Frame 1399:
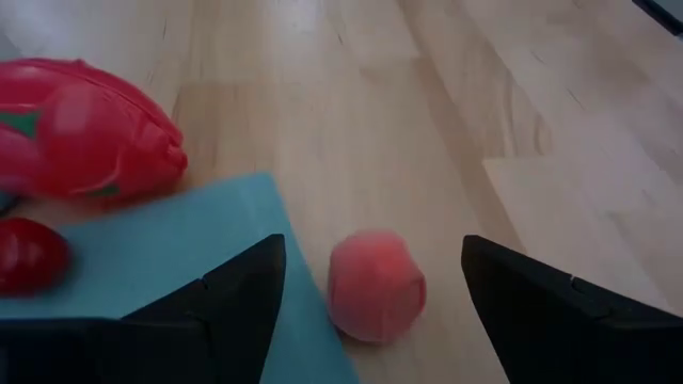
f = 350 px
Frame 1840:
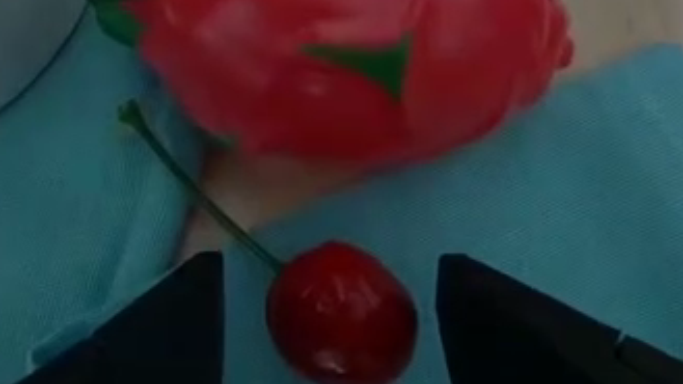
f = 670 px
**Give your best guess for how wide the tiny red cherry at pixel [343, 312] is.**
About 2.5 cm.

